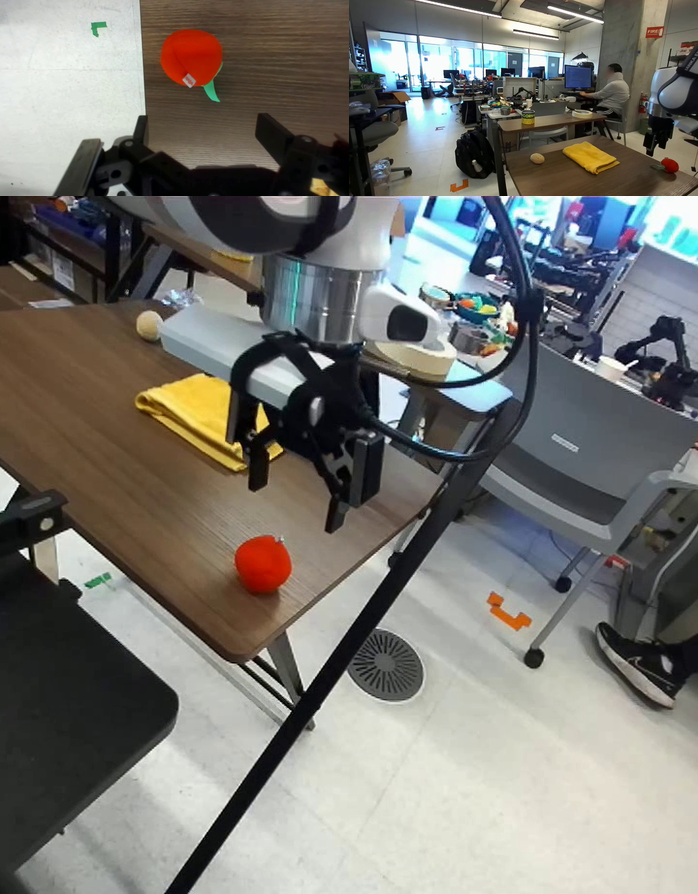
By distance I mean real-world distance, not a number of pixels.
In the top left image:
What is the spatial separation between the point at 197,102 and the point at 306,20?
0.400ft

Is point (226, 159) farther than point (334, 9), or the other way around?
point (226, 159)

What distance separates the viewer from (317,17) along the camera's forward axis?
6.74 inches

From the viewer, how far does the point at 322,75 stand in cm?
18.7

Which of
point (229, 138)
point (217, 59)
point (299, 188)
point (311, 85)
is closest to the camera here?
point (299, 188)

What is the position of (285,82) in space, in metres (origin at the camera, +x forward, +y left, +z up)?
(0.194, -0.108, 0.016)

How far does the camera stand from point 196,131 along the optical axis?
0.748 feet

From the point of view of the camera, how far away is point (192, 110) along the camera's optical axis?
0.719 ft

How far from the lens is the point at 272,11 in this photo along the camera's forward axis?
0.17m

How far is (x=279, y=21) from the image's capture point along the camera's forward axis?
0.18 m

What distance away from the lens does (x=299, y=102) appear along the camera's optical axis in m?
0.20

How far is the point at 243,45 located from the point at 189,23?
0.179 feet

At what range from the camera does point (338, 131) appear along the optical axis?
0.20 m

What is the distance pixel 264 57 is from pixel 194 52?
0.08 metres

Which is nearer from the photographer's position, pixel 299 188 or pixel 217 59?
pixel 299 188

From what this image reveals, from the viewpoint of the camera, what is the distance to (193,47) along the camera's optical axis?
0.512ft

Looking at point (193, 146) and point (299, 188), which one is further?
point (193, 146)

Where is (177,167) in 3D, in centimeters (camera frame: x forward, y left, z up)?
(8.8, -0.2, -3.0)

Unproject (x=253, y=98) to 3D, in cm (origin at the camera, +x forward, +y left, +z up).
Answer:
(20.4, -8.1, 0.0)

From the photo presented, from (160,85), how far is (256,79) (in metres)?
0.10

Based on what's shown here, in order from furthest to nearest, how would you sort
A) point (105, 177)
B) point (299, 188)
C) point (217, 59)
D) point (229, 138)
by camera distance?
point (229, 138) > point (217, 59) > point (105, 177) > point (299, 188)

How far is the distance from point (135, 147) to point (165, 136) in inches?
5.13

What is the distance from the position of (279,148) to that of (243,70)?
0.300ft
